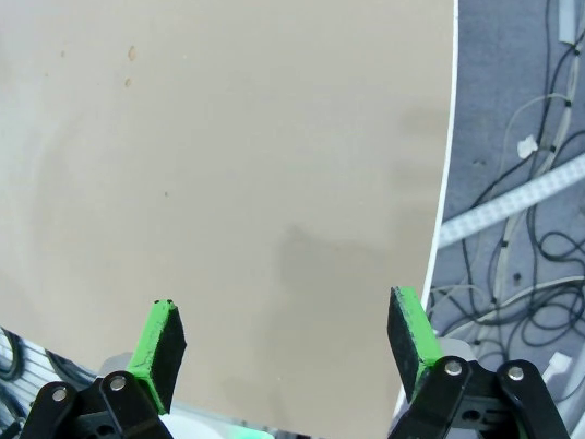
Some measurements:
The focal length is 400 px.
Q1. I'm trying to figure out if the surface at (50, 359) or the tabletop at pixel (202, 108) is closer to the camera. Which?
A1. the tabletop at pixel (202, 108)

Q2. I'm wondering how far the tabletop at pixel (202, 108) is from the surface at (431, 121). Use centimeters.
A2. 15.0 centimeters

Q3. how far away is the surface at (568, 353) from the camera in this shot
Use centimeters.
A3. 106.5 centimeters

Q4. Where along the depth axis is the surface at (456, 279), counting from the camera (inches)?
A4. 43.5 inches

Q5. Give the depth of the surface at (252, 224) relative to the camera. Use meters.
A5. 0.266 meters

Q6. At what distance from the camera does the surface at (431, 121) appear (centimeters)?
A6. 22.6 centimeters

